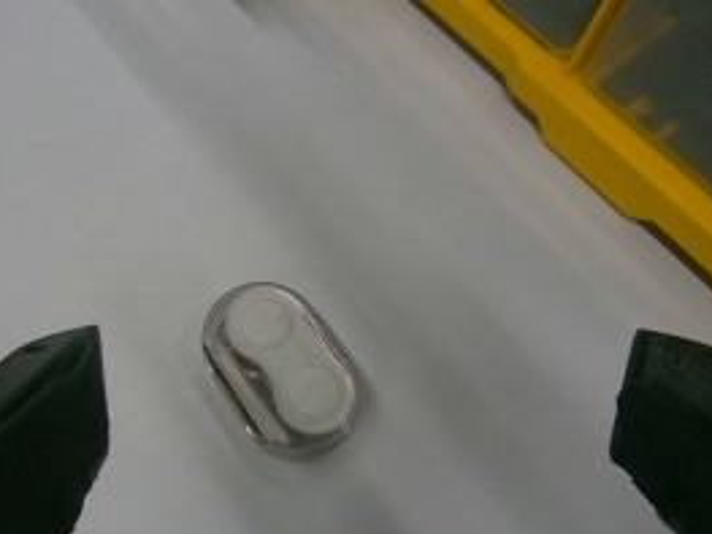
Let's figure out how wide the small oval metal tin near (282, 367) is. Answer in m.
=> 0.042m.
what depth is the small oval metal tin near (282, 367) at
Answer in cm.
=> 19.8cm.
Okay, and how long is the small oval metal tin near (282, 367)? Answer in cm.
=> 6.3cm.
